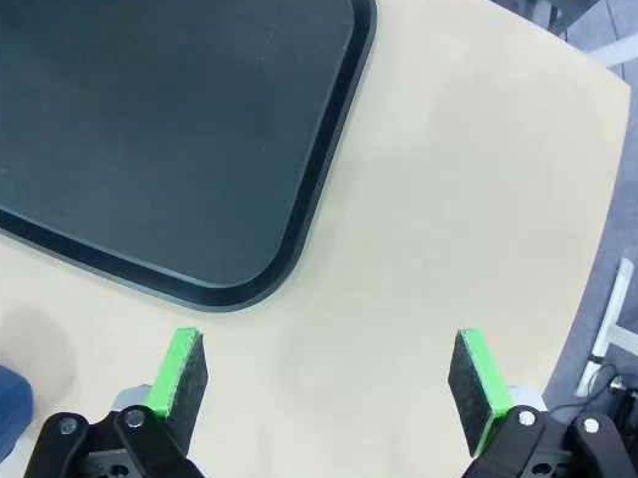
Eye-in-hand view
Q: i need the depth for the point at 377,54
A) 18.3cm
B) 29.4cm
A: B)
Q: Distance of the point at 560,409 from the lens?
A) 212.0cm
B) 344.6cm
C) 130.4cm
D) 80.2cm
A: C)
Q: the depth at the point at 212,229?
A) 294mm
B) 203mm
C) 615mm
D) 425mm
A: A)
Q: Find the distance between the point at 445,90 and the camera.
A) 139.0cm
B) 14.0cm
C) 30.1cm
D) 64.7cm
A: C)
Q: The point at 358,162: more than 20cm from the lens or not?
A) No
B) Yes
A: B)
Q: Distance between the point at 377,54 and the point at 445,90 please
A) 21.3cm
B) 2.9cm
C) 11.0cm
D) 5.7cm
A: D)
